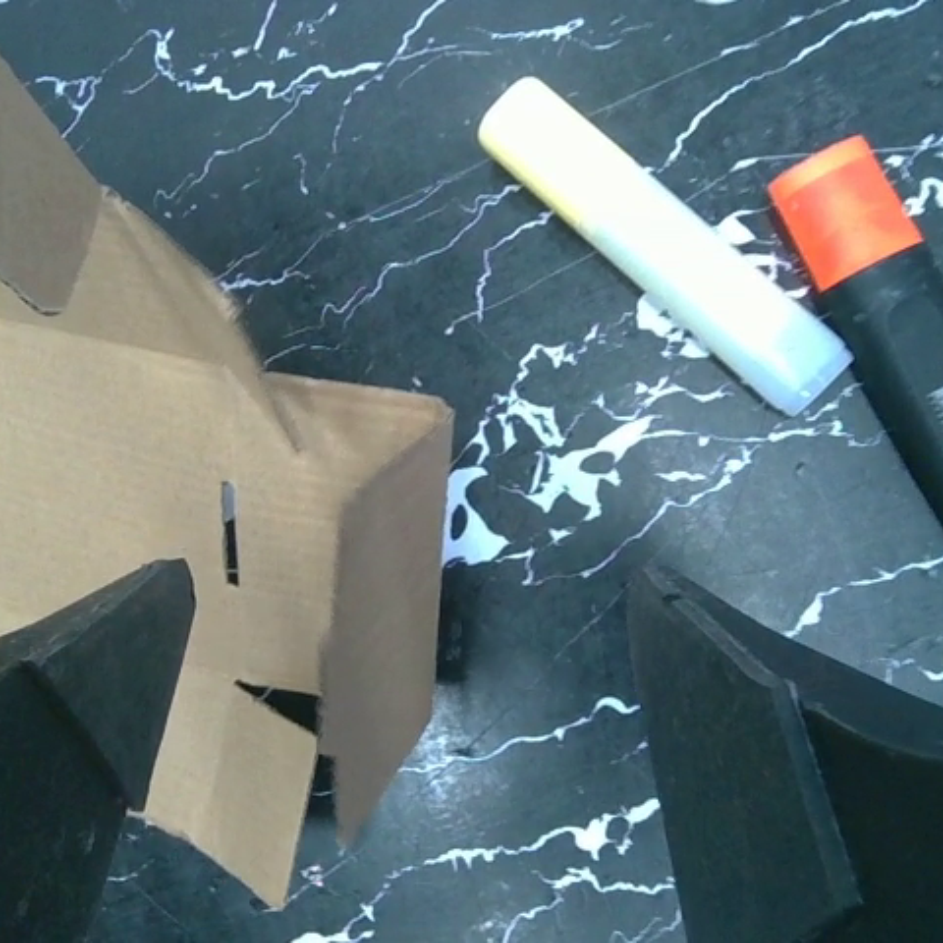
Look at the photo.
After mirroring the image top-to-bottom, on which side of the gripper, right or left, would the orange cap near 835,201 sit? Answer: Right.
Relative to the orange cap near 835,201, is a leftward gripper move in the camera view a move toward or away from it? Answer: Away from.
